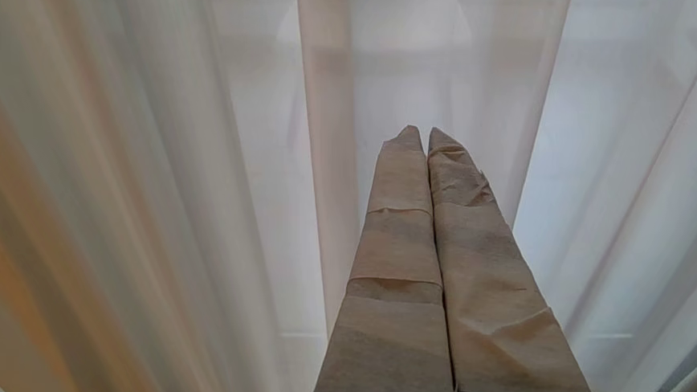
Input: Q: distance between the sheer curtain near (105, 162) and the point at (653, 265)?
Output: It's about 0.795 metres.
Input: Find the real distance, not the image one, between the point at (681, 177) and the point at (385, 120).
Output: That's roughly 0.410 metres.
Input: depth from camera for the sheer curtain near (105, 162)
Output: Close to 0.641 metres.
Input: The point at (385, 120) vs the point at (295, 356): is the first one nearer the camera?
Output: Yep.
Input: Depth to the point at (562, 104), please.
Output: Approximately 0.610 metres.
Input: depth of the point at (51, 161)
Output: Estimated at 0.613 metres.
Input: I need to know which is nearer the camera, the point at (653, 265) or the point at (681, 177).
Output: It looks like the point at (681, 177) is nearer.
